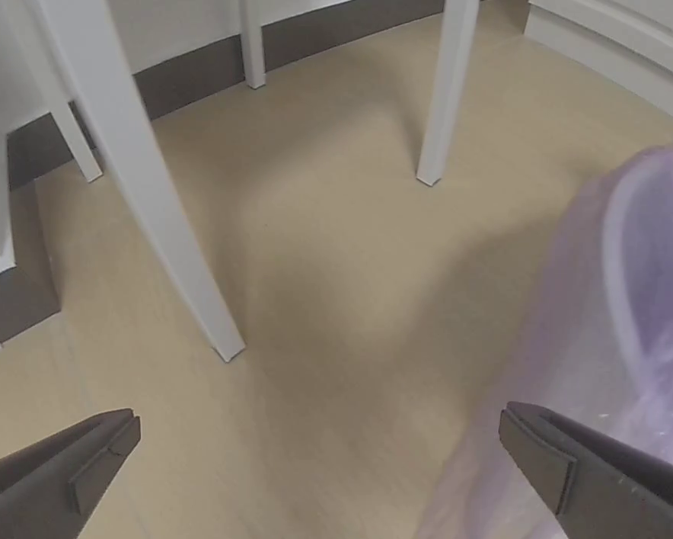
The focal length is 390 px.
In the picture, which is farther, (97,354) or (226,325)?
(97,354)

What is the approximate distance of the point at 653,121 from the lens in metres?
0.62

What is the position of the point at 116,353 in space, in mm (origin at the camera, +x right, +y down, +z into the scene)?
(-227, 92, 376)

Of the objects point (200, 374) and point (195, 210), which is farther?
point (195, 210)

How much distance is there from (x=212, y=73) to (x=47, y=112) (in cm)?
28.3

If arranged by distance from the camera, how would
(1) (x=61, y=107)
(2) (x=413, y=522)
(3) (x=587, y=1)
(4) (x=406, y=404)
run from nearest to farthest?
(2) (x=413, y=522) < (4) (x=406, y=404) < (1) (x=61, y=107) < (3) (x=587, y=1)

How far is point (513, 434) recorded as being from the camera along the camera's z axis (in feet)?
0.30

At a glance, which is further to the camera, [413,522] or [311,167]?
[311,167]

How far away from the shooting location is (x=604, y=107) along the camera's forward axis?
2.098 feet

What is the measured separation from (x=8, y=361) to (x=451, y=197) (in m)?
0.57

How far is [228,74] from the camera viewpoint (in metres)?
0.63

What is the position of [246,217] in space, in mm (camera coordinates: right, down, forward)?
(-112, -63, 481)

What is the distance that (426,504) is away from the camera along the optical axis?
0.31 m

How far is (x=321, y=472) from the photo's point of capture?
0.32 metres

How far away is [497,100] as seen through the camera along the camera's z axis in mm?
638

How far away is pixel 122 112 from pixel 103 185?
441 mm

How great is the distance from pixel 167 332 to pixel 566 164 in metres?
0.59

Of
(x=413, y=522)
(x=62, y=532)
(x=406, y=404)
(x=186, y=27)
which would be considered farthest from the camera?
(x=186, y=27)

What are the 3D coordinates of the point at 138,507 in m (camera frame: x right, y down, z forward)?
(-0.168, 0.213, 0.296)

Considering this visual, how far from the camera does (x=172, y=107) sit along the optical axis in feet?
1.99

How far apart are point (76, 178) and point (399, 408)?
55.2 cm

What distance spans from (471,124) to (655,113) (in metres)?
0.45

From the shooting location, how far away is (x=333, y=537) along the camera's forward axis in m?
0.29
